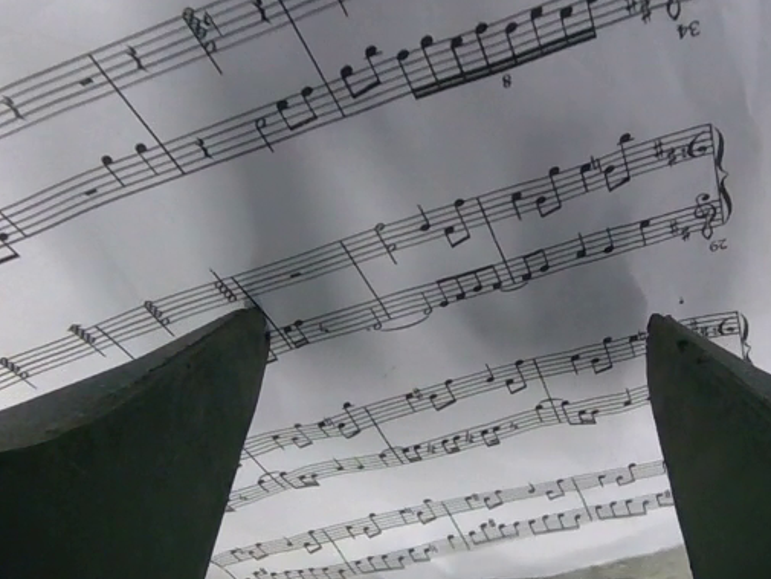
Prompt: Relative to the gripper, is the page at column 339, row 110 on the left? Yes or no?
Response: yes

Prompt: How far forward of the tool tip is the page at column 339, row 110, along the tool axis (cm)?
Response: 1.3 cm

